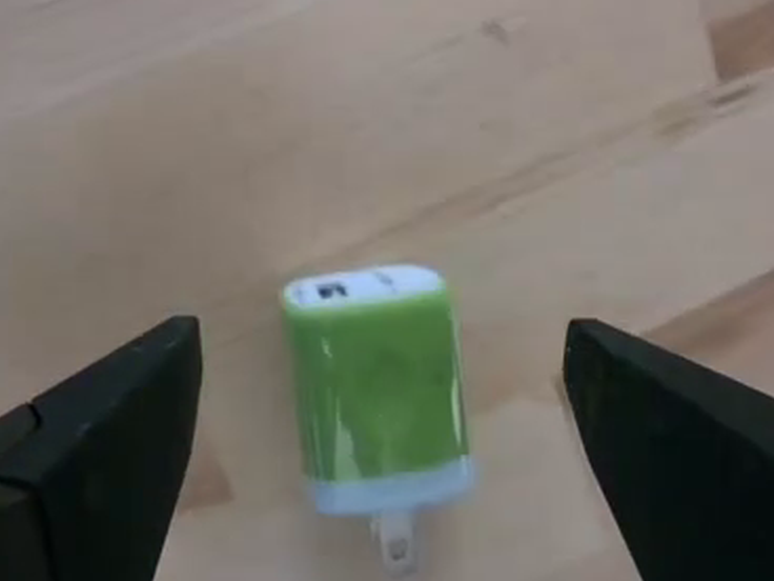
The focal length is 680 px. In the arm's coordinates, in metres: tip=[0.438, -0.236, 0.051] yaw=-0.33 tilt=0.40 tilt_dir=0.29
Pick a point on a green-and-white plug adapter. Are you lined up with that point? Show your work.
Green-and-white plug adapter: pixel (373, 384)
Spot straight below the gripper: (379, 352)
Offset right in the picture ≈ -0.002 m
Offset up in the picture ≈ -0.005 m
Picture right, in the arm's axes = (cos(yaw), sin(yaw)) = (cos(-0.33), sin(-0.33)) = (0.946, -0.324)
Picture up, in the arm's axes = (-sin(yaw), cos(yaw)) = (0.324, 0.946)
Move = offset right * picture right + offset up * picture up = -0.002 * (0.946, -0.324) + (-0.005) * (0.324, 0.946) = (-0.004, -0.004) m
Target = tip + move = (0.438, -0.236) + (-0.004, -0.004) = (0.434, -0.240) m
Distance to move = sqrt((-0.004)^2 + (-0.004)^2) = 0.006 m
Lined up (within 0.02 m)? 0.006 < 0.02, so yes
